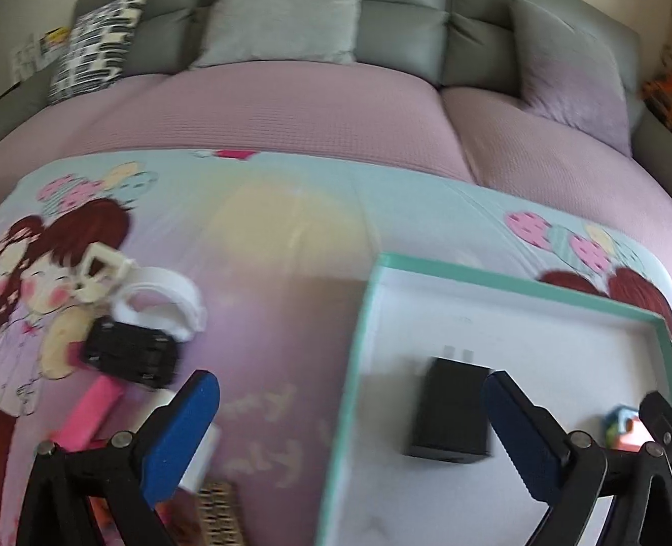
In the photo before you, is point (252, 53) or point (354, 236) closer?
point (354, 236)

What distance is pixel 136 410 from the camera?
15.2 centimetres

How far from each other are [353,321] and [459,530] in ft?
0.480

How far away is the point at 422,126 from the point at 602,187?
0.335 metres

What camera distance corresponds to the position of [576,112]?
0.525 metres

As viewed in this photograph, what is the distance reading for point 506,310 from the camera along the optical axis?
7.99 inches

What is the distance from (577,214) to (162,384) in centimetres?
50.6

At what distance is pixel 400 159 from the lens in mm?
364

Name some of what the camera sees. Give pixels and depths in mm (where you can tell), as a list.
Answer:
- black toy car (130,349): 145 mm
- white tape ring (160,303)
- beige perforated strip (226,534): 107 mm
- pink bar (92,410)

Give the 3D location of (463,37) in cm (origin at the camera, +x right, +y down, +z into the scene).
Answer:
(34.2, -66.0, 62.6)

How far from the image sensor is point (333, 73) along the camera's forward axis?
54.8 cm

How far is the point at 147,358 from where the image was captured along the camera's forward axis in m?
0.145

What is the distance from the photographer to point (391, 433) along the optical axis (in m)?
0.153

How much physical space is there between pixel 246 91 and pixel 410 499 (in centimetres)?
59.1

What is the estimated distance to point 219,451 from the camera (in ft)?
0.475

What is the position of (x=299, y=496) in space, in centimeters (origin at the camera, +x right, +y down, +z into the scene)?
(-2.1, 11.7, 13.3)

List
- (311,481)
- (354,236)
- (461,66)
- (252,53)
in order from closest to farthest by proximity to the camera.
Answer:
1. (311,481)
2. (354,236)
3. (252,53)
4. (461,66)
